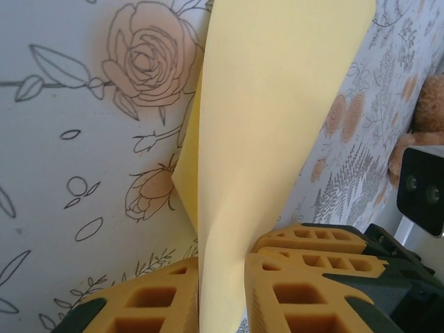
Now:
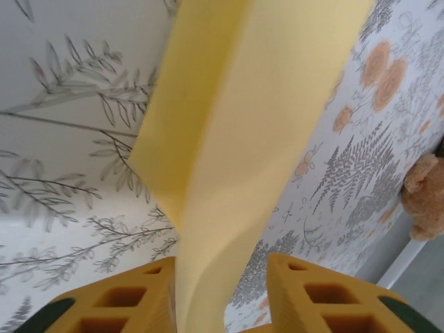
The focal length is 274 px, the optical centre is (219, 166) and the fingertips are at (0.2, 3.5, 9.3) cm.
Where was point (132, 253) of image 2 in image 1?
out of view
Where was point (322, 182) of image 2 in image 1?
[313, 220]
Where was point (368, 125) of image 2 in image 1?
[343, 155]
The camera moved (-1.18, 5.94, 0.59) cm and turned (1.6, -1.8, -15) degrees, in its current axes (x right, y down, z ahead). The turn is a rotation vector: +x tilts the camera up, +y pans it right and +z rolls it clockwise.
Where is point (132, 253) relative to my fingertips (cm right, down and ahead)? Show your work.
In image 1: out of view, so can't triangulate
Depth ≈ 12.6 cm
Right of the camera = (x − centre x) × depth ÷ focal length = (132 − 219) × 12.6 ÷ 274 = -4.0 cm
Down from the camera = (y − centre y) × depth ÷ focal length = (253 − 166) × 12.6 ÷ 274 = 4.0 cm
From the fingertips = (right, down, depth) − fingertips = (-4.0, 4.0, 12.6) − (0.2, 3.5, 9.3) = (-4.2, 0.5, 3.3) cm
Between the fingers? no
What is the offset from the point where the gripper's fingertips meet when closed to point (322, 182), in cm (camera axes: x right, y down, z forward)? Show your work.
In image 1: (313, 220)
Lens distortion: small
Corrected for the turn = (313, 220) rotated by (-1.6, 1.8, 15) degrees = (305, 253)
Disparity in y = 253 − 182 = 71 px
Pixels from centre = 253 − 166 = 87 px
Depth = (focal length × move down − pixels from centre × move ahead) ÷ disparity = (274 × 5.94 − 87 × 0.59) ÷ 71 = (1627.56 − 51.33) ÷ 71 = 1576.23 ÷ 71 = 22.2 cm
Right of the camera = (x − centre x) × depth ÷ focal length = (322 − 219) × 22.2 ÷ 274 = 8.3 cm
Down from the camera = (y − centre y) × depth ÷ focal length = (182 − 166) × 22.2 ÷ 274 = 1.3 cm
From the fingertips = (right, down, depth) − fingertips = (8.3, 1.3, 22.2) − (0.2, 3.5, 9.3) = (8.1, -2.2, 12.9) cm
Between the fingers? no
